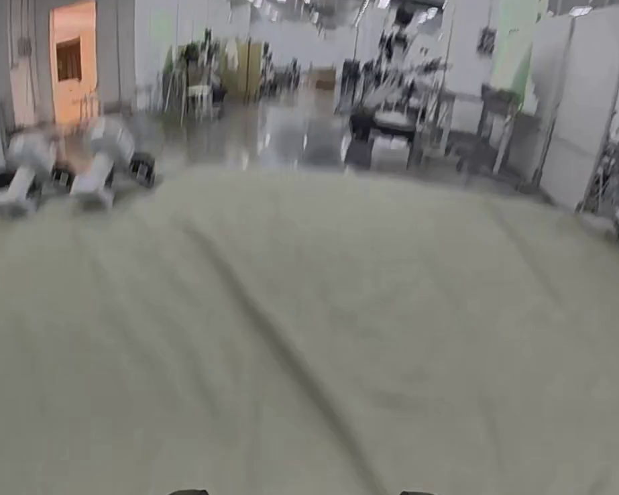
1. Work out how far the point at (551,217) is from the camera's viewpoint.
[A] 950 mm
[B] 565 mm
[A] 950 mm
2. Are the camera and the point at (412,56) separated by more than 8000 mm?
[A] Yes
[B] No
[B] No
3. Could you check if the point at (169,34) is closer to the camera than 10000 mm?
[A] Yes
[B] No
[A] Yes
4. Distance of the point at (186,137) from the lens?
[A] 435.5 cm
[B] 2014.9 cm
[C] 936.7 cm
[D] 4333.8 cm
[A] 435.5 cm
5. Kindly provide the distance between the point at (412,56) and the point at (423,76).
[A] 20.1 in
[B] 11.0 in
[B] 11.0 in
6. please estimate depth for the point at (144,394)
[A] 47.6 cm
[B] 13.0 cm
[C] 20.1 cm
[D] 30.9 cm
[D] 30.9 cm
